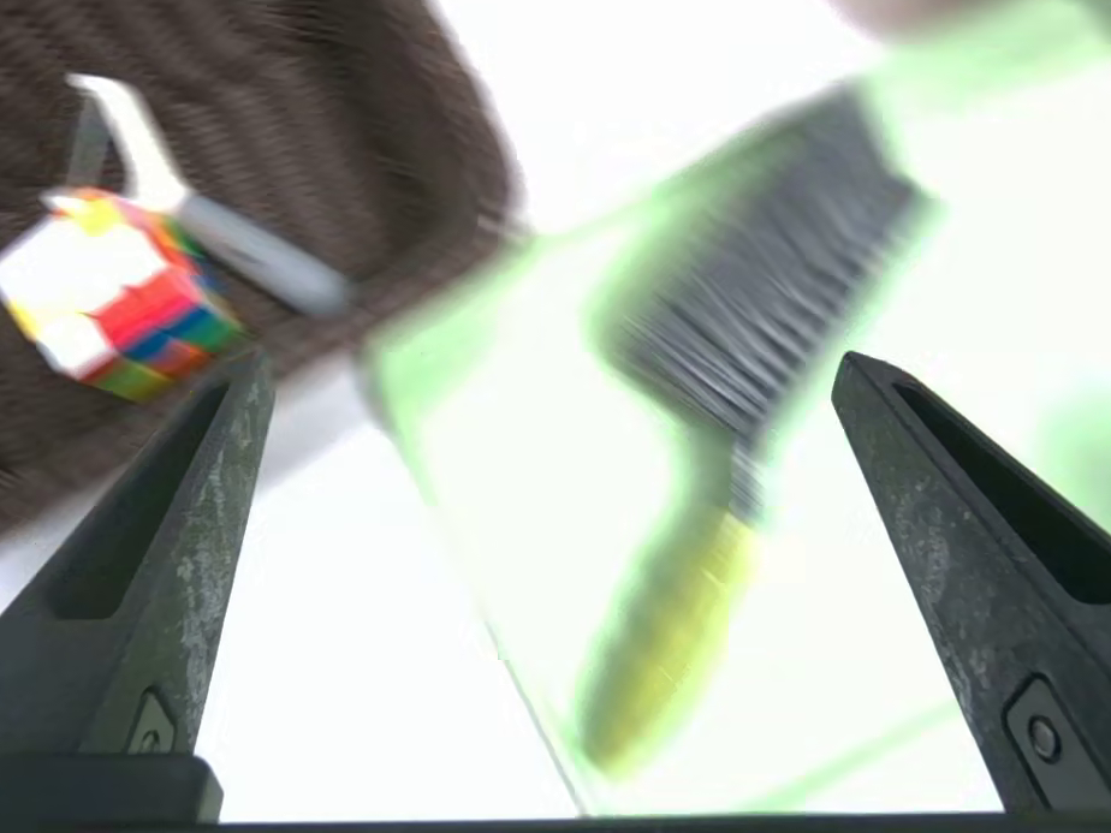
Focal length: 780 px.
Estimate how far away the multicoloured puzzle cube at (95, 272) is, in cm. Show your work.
Physical span ≈ 7.9 cm
Edge pixels: (48, 215), (182, 375)
Apparent span = √((182 - 48)² + (375 - 215)²) = 209 px
Depth = focal length × physical span / apparent span = 780 × 7.9 / 209 = 29.5 cm
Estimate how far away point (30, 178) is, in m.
0.364
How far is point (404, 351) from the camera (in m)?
0.357
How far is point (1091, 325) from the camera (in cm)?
34.0
